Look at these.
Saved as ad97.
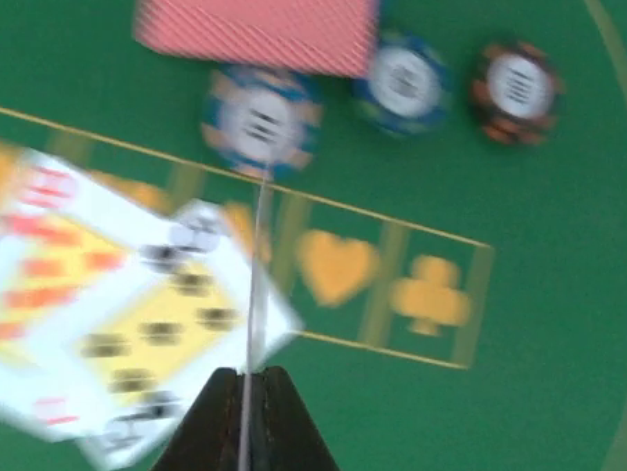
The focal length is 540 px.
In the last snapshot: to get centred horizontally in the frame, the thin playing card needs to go right.
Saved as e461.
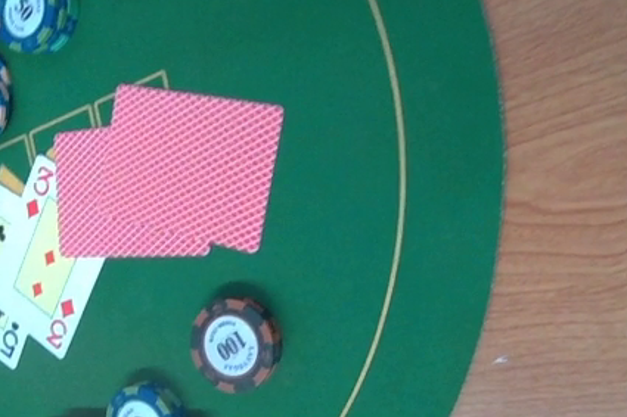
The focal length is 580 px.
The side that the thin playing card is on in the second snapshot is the left.
